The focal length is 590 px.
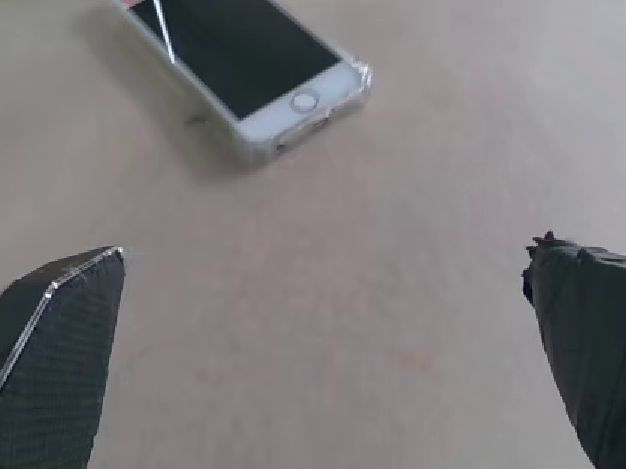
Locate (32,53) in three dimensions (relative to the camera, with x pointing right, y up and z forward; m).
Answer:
(-0.129, 0.083, 0.259)

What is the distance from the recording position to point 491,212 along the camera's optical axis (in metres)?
0.201

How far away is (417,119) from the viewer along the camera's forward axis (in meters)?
0.225

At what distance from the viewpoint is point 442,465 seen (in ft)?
0.525

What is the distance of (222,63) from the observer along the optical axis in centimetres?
23.7

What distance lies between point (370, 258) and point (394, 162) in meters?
0.041

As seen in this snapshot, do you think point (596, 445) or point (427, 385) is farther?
point (427, 385)

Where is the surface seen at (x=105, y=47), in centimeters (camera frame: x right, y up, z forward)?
(-9.4, 8.5, 25.8)

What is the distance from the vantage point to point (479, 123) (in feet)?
0.729

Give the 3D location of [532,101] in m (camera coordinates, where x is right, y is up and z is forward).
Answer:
(0.082, 0.050, 0.226)

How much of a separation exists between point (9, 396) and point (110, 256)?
38 millimetres

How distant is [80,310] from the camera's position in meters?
0.081

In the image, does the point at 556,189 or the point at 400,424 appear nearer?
the point at 400,424

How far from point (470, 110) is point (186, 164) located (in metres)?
0.109

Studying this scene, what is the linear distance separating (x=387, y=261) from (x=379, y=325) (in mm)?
22

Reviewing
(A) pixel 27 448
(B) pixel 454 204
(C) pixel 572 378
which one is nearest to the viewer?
(A) pixel 27 448

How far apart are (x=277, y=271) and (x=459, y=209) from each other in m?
0.065

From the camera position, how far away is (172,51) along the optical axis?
0.243 m

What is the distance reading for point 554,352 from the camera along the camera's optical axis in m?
0.097

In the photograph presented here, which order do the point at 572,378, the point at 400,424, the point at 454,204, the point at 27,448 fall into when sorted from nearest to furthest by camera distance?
the point at 27,448
the point at 572,378
the point at 400,424
the point at 454,204

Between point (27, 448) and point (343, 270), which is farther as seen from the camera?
point (343, 270)

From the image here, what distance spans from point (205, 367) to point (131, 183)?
79 millimetres

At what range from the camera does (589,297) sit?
8.7cm
